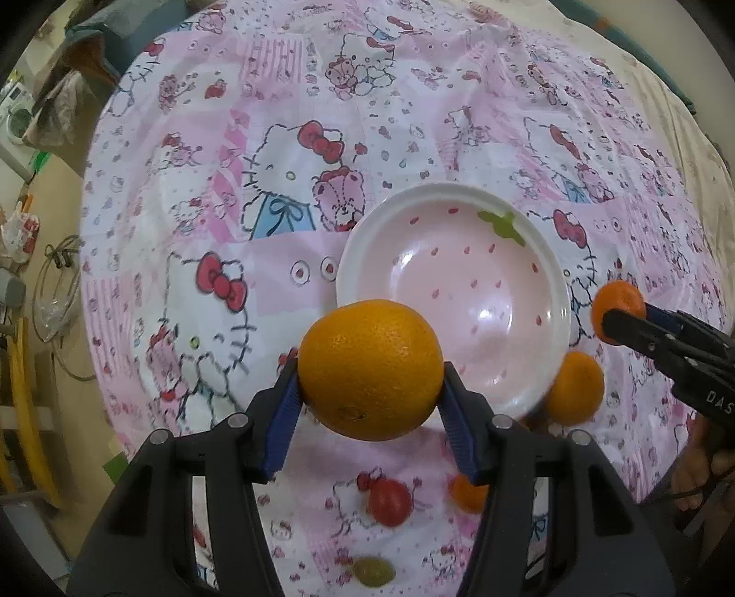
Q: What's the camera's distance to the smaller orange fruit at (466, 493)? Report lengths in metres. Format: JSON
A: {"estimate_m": 0.161}
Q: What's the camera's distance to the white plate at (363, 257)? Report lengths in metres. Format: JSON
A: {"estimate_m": 0.205}
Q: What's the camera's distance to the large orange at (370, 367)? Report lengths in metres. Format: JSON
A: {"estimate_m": 0.091}
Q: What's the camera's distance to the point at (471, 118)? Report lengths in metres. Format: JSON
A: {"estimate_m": 0.264}
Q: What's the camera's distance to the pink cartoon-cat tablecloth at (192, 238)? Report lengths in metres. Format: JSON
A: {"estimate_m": 0.181}
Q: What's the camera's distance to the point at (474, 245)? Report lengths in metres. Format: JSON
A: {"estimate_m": 0.238}
